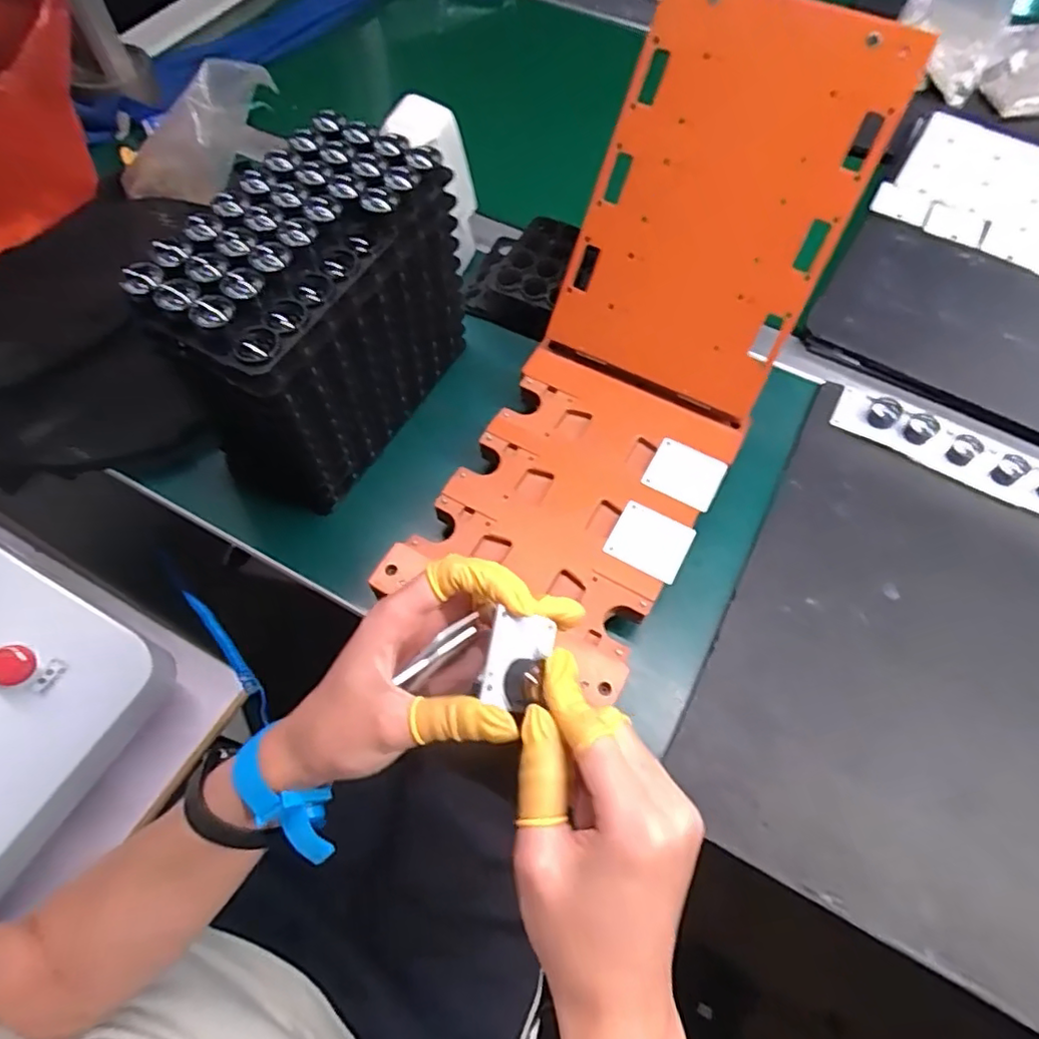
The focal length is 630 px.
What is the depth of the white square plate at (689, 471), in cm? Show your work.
Edges: (651, 458), (718, 490)
Real size ≈ 5.2 cm
Size in pixels = √((718 − 651)² + (490 − 458)²) = 74 px
Distance from the camera = focal length × real size / size in pixels = 630 × 5.2 / 74 = 44.3 cm
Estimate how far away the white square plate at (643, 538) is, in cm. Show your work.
Edges: (613, 525), (684, 561)
Real size ≈ 5.3 cm
Size in pixels = √((684 − 613)² + (561 − 525)²) = 80 px
Distance from the camera = focal length × real size / size in pixels = 630 × 5.3 / 80 = 41.7 cm
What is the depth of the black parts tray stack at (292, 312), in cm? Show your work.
Edges: (194, 395), (448, 169)
Real size ≈ 23.2 cm
Size in pixels = √((448 − 194)² + (395 − 169)²) = 340 px
Distance from the camera = focal length × real size / size in pixels = 630 × 23.2 / 340 = 43.0 cm
